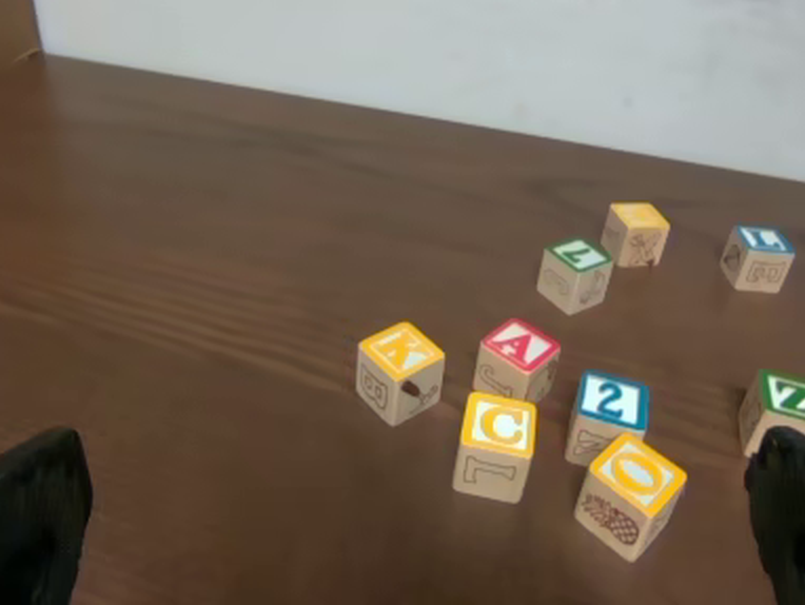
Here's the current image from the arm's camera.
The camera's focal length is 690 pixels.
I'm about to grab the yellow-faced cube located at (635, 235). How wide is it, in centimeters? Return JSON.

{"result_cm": 4.0}

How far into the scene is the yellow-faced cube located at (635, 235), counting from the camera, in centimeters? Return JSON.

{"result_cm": 43.2}

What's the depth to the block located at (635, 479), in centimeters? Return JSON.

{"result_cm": 26.5}

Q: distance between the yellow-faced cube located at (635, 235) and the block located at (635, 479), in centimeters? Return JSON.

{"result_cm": 19.9}

